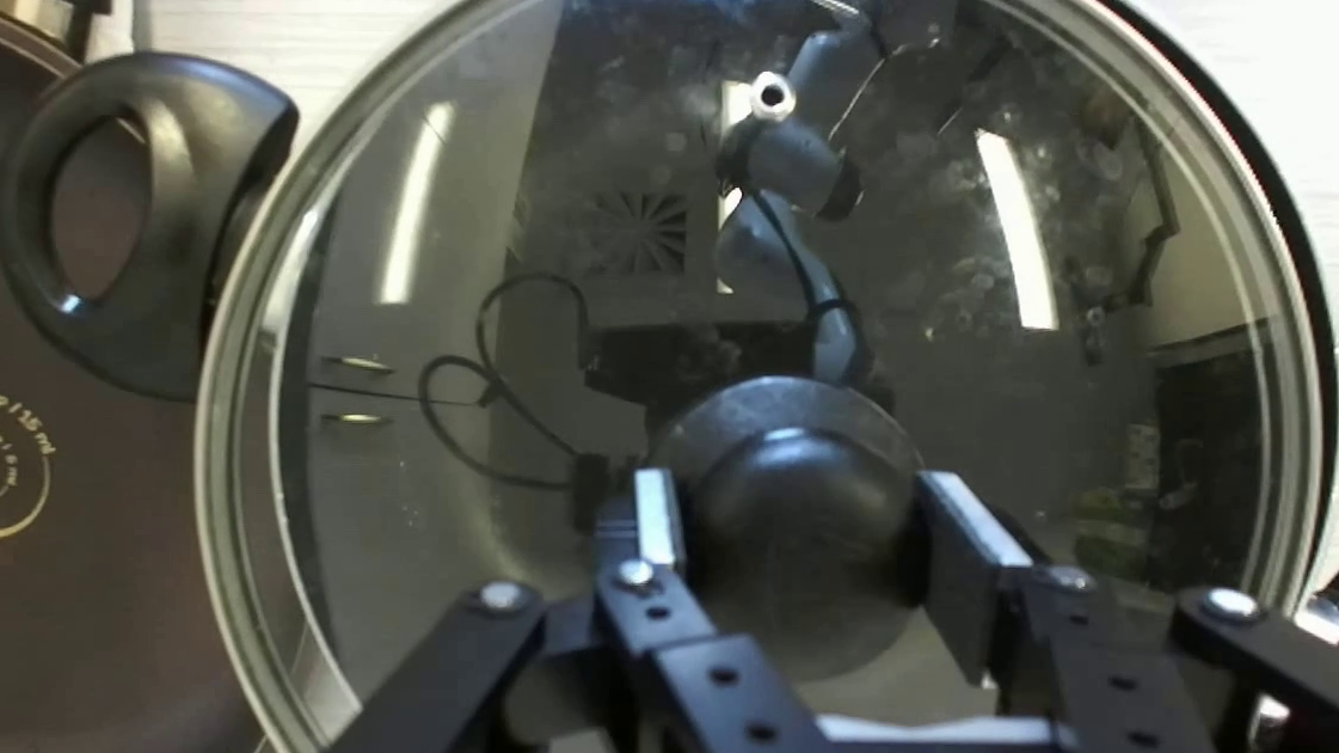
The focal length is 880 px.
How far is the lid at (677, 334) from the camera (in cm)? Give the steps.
True span: about 25.6 cm
Edges: (208, 411), (1281, 237)
Span in the image = sqrt((1281 - 208)^2 + (411 - 237)^2) = 1087 px
Distance = focal length * true span / span in the image = 880 * 25.6 / 1087 = 20.7 cm
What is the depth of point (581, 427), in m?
0.217
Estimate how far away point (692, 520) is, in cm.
16.1
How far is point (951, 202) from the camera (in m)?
0.207
